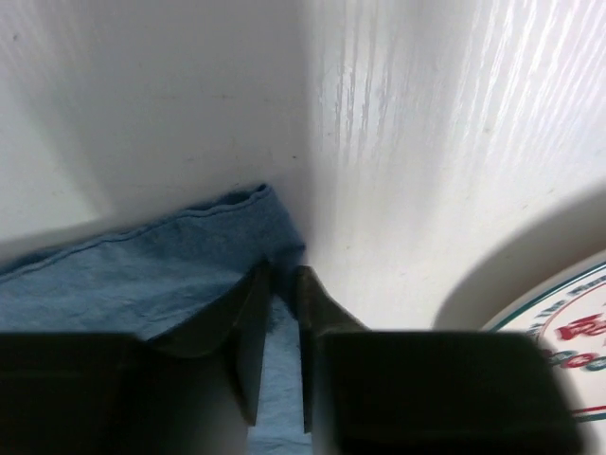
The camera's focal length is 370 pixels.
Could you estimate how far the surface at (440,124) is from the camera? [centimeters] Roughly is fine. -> 12 cm.
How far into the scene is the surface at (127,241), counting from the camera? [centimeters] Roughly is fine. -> 13 cm.
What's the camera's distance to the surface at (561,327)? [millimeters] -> 199 mm.
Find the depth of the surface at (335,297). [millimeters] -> 175 mm.
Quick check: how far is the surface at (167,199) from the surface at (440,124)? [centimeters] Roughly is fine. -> 9 cm.
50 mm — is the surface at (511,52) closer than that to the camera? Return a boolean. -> False
